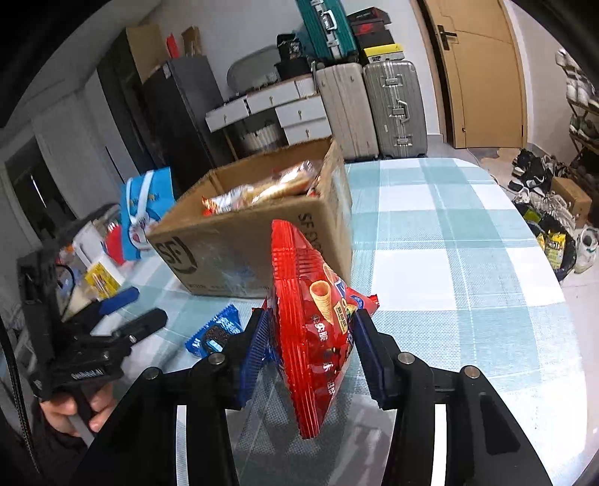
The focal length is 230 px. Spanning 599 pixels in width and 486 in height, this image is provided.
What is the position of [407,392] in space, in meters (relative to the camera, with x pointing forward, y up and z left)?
(0.058, -0.042, -0.030)

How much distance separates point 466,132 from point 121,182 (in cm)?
434.4

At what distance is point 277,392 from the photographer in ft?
0.55

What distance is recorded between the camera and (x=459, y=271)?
0.20 metres

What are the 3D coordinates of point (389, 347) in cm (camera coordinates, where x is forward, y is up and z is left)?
(8.3, -3.6, -3.2)

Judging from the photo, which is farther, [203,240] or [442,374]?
[203,240]

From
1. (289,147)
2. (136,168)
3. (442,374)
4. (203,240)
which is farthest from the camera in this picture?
(136,168)

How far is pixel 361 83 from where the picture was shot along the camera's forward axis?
122.4 centimetres

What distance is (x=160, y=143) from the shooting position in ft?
6.39

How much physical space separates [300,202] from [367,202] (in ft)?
0.71

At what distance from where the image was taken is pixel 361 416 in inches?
5.38

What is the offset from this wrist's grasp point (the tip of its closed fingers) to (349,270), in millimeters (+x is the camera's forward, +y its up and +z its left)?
(102, 24, -39)

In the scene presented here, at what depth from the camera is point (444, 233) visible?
246 mm

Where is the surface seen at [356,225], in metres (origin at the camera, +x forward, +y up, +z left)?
(0.305, 0.045, -0.063)

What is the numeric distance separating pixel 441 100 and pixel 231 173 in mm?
2176

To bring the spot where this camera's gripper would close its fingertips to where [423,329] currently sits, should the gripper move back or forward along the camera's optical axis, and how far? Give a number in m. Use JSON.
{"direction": "forward", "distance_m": 0.045}

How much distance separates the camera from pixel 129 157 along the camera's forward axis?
221.7 cm

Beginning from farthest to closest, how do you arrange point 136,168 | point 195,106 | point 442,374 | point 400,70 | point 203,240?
1. point 136,168
2. point 195,106
3. point 400,70
4. point 203,240
5. point 442,374

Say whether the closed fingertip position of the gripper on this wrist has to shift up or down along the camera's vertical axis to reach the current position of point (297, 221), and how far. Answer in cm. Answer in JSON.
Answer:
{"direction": "up", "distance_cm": 6.3}

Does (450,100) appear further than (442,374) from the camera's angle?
Yes

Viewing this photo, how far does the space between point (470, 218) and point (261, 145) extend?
6.200 ft

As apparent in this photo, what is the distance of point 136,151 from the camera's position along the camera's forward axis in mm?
2128

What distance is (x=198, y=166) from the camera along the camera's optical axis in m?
2.03

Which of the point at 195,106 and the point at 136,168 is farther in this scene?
the point at 136,168

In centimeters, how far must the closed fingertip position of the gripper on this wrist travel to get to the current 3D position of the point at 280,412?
9.2

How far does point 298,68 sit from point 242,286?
5.909 ft

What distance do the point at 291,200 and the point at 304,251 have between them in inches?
2.13
